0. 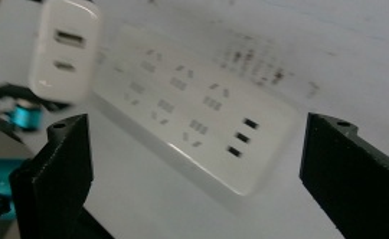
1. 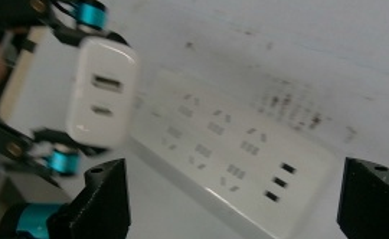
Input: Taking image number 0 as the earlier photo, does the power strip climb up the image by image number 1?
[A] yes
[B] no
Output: B
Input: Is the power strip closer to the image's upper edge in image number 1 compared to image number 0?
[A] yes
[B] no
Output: B
